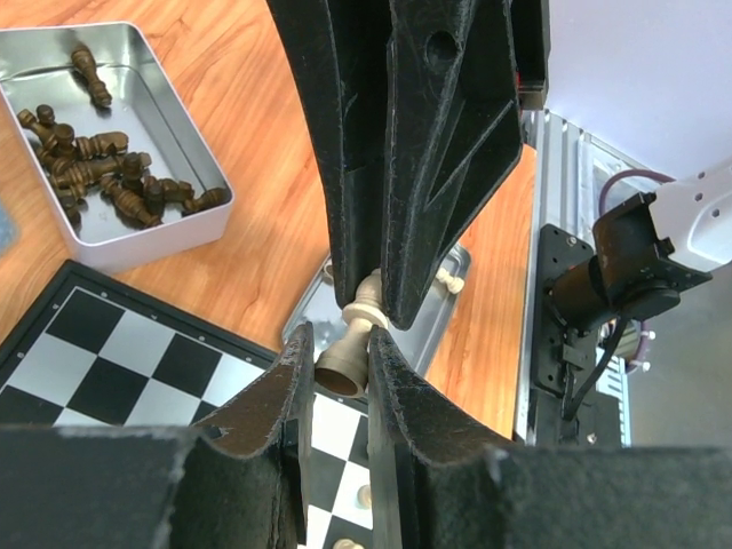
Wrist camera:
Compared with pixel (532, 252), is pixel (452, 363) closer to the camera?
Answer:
yes
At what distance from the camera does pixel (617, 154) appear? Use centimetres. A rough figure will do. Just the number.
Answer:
71
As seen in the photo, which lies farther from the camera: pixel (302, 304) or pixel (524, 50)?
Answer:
pixel (302, 304)
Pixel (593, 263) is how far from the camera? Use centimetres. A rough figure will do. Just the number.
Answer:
47
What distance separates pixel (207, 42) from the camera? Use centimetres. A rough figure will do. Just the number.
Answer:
49
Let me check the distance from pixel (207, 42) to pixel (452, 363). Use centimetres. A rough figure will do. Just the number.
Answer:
40
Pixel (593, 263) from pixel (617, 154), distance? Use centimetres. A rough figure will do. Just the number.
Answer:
32
